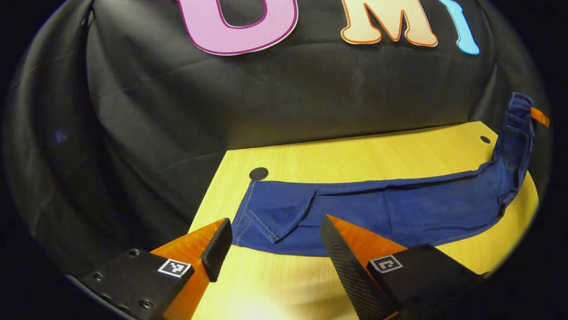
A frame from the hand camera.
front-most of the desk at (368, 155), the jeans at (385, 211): the jeans
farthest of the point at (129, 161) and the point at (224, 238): the point at (129, 161)
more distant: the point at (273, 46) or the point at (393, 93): the point at (393, 93)
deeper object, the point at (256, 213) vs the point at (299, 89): the point at (299, 89)
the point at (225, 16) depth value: 284 millimetres
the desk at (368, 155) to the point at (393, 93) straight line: 220 millimetres
